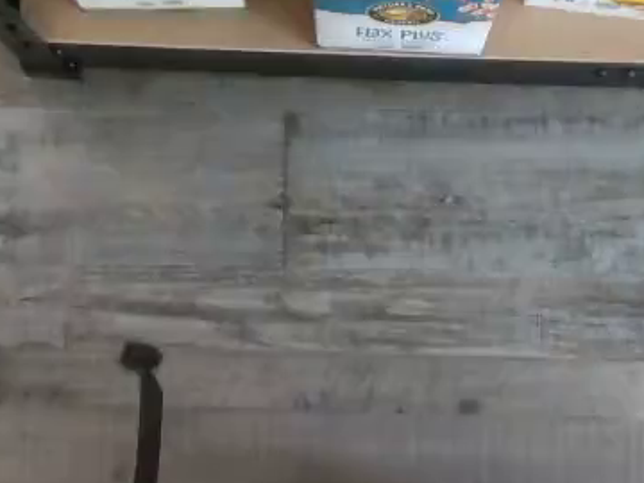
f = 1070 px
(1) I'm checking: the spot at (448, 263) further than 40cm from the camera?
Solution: yes
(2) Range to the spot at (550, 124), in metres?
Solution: Maybe 0.897m.
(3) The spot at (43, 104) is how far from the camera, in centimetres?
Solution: It's 91.5cm away.
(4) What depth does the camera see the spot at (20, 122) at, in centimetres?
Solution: I'd estimate 91.3cm.
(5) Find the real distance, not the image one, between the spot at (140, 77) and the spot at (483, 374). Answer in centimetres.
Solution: That's roughly 37.8cm.
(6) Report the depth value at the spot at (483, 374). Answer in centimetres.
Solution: Maybe 87.3cm.
